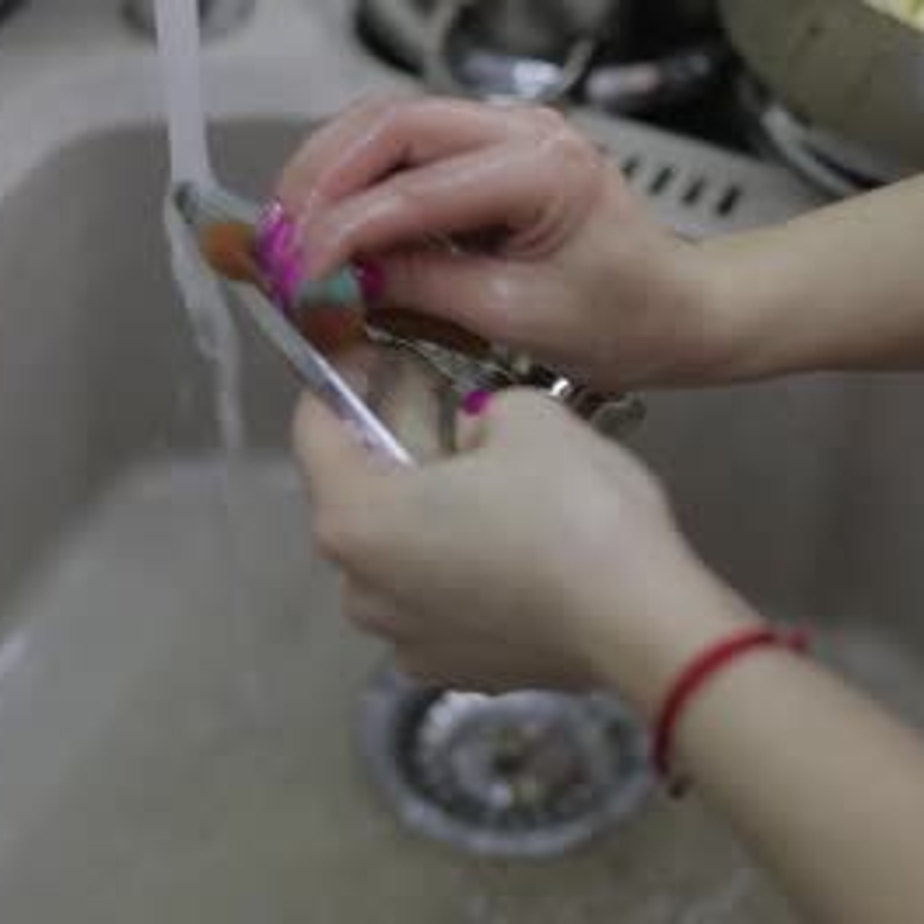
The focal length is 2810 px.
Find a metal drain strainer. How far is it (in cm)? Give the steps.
Pixel: (505, 764)
Opposite edges: (362, 747), (649, 785)
Apparent span = √((649 - 362)² + (785 - 747)²) = 290 px
Real span ≈ 12.3 cm
Distance = focal length × real span / apparent span = 2810 × 12.3 / 290 = 119.2 cm
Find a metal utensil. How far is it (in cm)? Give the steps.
Pixel: (288, 334)
Opposite edges: (180, 187), (400, 463)
Apparent span = √((400 - 180)² + (463 - 187)²) = 353 px
Real span ≈ 11.4 cm
Distance = focal length × real span / apparent span = 2810 × 11.4 / 353 = 90.7 cm
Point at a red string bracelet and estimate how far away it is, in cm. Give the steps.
Pixel: (701, 677)
Opposite edges: (652, 761), (764, 628)
Apparent span = √((764 - 652)² + (761 - 628)²) = 174 px
Real span ≈ 4.7 cm
Distance = focal length × real span / apparent span = 2810 × 4.7 / 174 = 75.9 cm
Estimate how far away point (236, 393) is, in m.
1.246
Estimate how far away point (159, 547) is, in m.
1.257
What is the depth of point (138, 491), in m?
1.270
